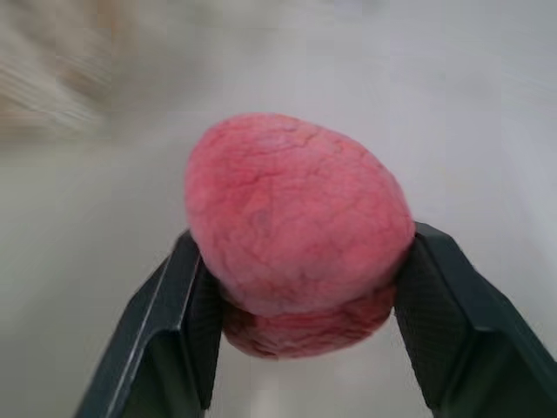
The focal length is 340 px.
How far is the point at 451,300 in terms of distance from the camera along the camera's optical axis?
0.202ft

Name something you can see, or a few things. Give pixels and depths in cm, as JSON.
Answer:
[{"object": "peach", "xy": [296, 218], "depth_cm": 6.4}]

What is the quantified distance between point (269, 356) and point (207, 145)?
1.94 inches

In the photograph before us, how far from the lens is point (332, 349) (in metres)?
0.077

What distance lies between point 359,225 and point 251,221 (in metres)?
0.021

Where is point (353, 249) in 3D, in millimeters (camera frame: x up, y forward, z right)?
(-8, 66, 15)

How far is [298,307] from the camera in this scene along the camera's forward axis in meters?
0.068

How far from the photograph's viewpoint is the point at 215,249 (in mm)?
65

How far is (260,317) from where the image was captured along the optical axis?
72mm

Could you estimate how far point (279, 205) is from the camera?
0.213ft

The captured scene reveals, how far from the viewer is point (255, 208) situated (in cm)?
6.5

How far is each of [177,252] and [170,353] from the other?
19 mm

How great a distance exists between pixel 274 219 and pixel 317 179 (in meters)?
0.013

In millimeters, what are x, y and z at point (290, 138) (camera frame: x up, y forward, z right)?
(15, 76, 4)

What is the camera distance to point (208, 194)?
6.7cm
